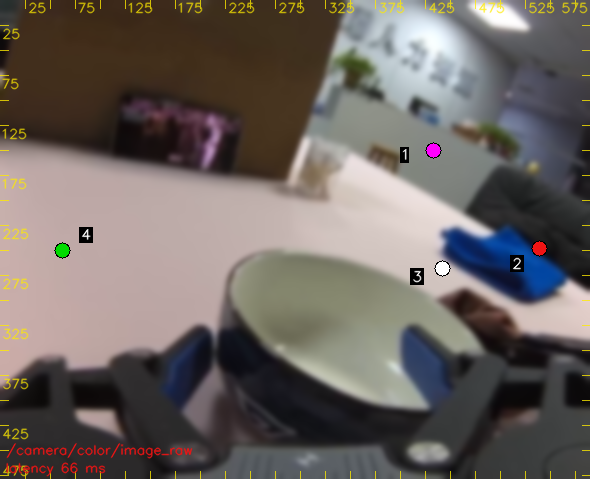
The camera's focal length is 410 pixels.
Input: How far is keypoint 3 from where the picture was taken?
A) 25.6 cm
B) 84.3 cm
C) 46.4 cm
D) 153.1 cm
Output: C
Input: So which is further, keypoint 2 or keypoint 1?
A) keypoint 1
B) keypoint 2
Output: A
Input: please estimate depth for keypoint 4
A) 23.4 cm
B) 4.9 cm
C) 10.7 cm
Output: A
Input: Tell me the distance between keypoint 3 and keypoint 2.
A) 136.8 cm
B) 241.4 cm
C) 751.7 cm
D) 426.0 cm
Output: A
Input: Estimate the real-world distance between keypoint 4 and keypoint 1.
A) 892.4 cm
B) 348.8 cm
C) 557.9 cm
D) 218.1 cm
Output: B
